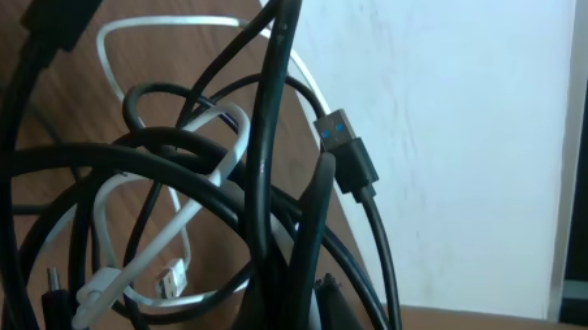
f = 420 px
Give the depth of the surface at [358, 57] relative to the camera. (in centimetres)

56.3 centimetres

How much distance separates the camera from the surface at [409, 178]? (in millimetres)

691 millimetres

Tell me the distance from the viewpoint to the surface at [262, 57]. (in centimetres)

55.0 centimetres

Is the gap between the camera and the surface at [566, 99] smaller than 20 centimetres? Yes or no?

No

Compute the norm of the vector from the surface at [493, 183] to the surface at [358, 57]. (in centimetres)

29.4 centimetres

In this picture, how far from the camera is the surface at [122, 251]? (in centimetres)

34.8 centimetres

